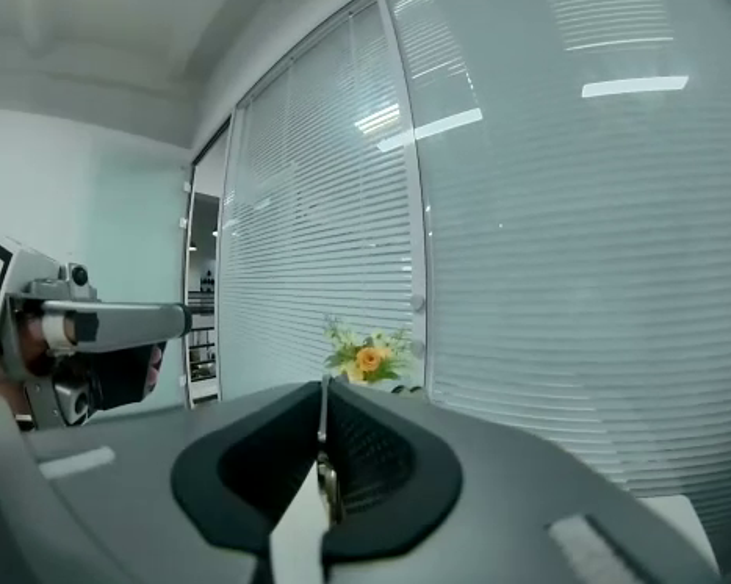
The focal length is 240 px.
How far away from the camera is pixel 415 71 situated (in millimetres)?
506

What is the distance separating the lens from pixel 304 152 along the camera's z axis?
766mm

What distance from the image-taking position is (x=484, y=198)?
17.93 inches

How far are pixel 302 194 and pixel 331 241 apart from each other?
0.767 ft

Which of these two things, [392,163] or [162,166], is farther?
[162,166]

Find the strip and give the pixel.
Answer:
(301, 556)

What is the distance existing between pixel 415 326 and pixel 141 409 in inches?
84.09

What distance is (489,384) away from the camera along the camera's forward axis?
459 mm

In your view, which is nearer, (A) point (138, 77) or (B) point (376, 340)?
(B) point (376, 340)

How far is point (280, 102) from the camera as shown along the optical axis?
87.0 centimetres

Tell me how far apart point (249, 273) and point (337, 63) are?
953 mm

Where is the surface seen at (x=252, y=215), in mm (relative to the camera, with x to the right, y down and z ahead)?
(-507, -347, 956)

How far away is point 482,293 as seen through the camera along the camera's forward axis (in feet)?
1.535

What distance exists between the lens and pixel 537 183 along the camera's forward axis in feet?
1.292

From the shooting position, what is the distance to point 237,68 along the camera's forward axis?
3.808 ft

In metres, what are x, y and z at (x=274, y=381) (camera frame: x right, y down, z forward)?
(-0.332, 0.345, 0.830)

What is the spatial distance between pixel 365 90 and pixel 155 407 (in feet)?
7.967

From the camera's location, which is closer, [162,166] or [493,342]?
[493,342]
